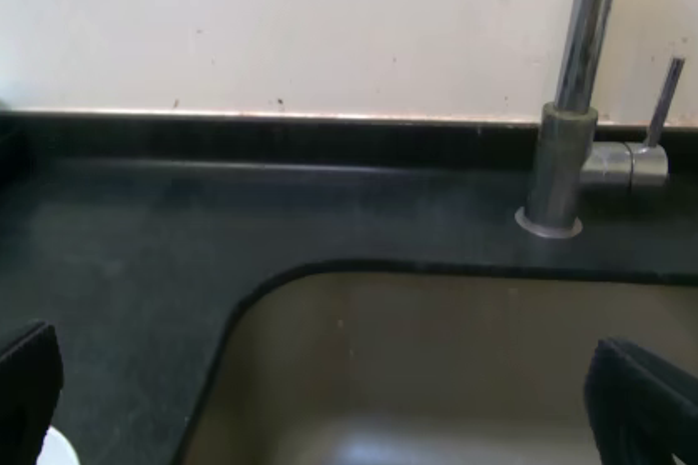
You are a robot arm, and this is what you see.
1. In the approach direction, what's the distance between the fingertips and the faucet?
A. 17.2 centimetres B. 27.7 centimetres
B
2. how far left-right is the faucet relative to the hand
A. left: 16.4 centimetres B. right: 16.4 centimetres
B
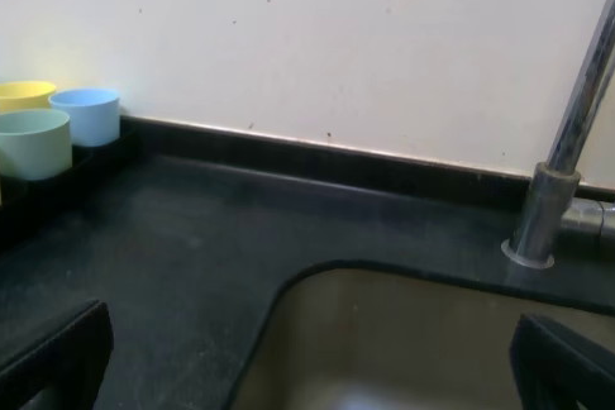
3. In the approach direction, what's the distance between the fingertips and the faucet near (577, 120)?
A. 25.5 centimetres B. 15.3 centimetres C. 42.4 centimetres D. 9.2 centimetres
A
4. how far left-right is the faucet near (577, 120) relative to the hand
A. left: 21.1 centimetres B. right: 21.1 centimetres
B
